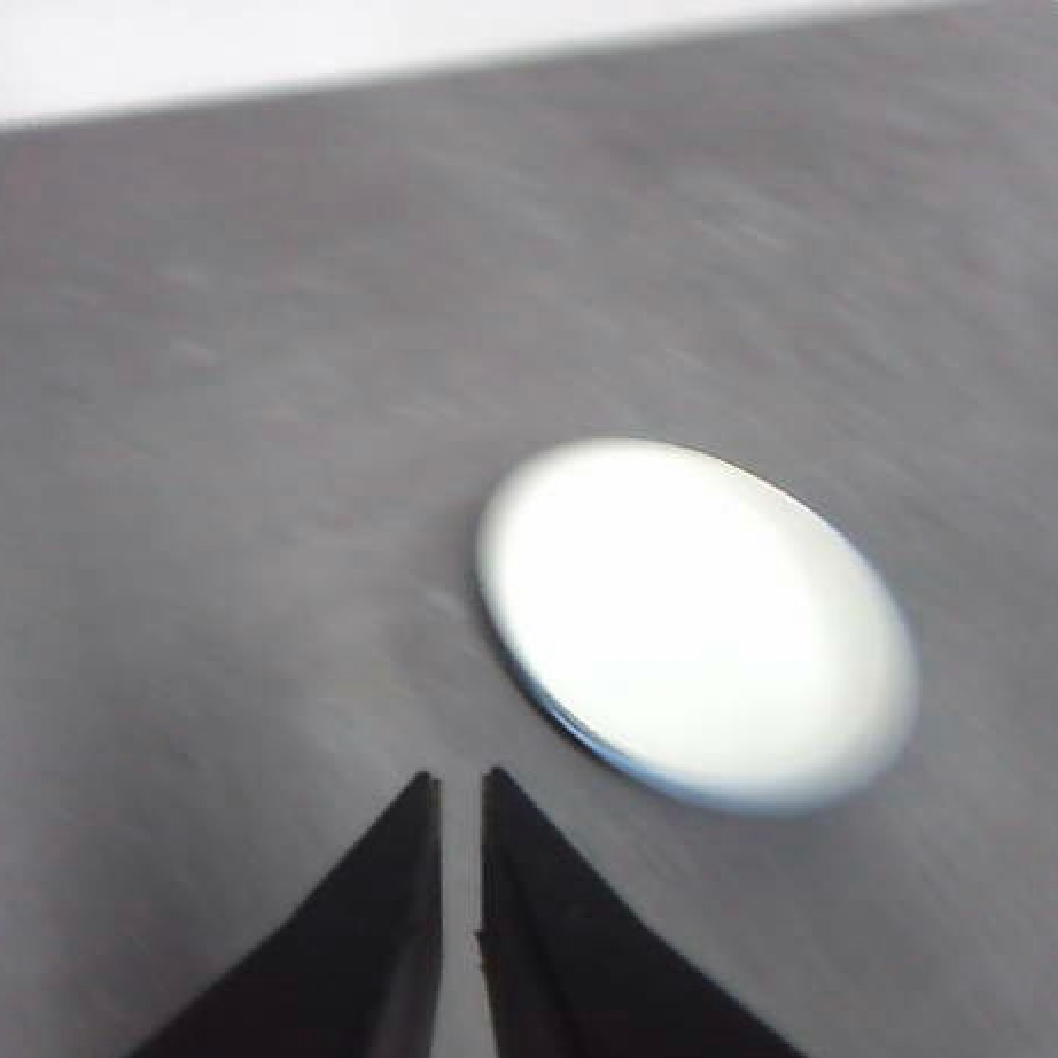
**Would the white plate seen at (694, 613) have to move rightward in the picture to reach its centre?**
No

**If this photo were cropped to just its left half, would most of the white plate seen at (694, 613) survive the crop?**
No

